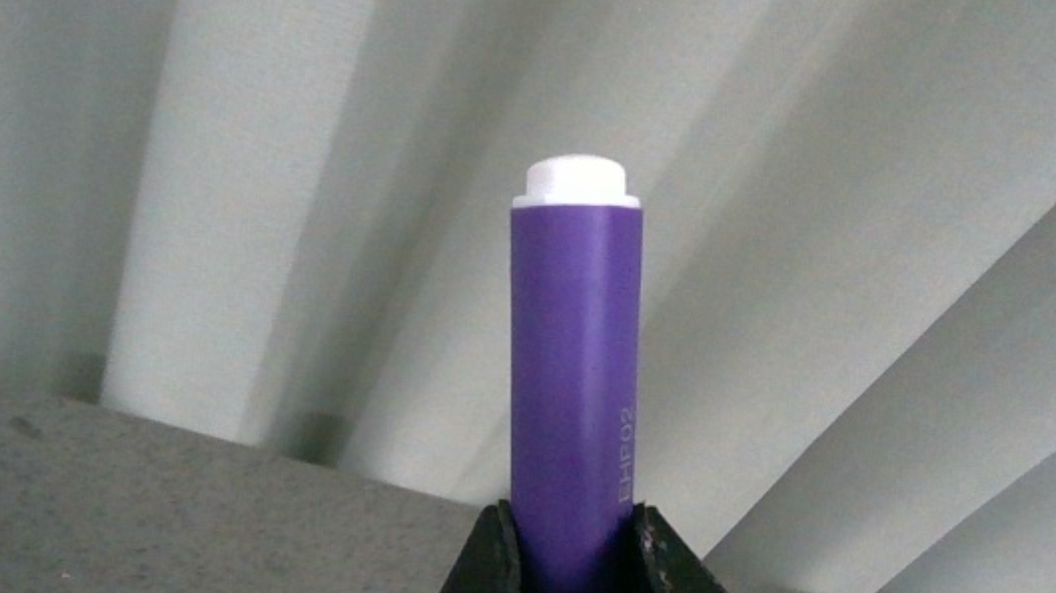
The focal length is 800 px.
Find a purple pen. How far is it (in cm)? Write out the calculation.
Location: (575, 362)
Edge pixels: (511, 497), (630, 497)
Size in pixels = 630 - 511 = 119 px
Physical size ≈ 1.4 cm
Depth = focal length * physical size / size in pixels = 800 * 1.4 / 119 = 9.4 cm
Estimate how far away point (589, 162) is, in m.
0.090
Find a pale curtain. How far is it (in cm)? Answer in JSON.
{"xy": [254, 120], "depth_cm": 31.6}
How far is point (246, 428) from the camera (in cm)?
42.9
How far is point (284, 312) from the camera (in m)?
0.376
